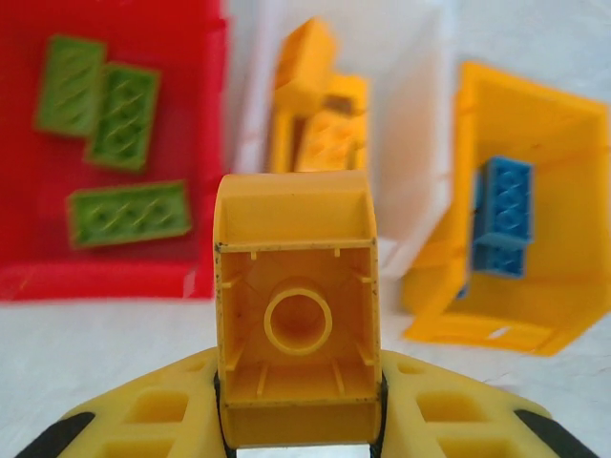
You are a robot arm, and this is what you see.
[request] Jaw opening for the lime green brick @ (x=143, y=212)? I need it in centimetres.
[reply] Best guess: 3.3 centimetres.
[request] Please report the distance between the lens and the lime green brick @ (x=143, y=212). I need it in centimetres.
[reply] It's about 22.3 centimetres away.
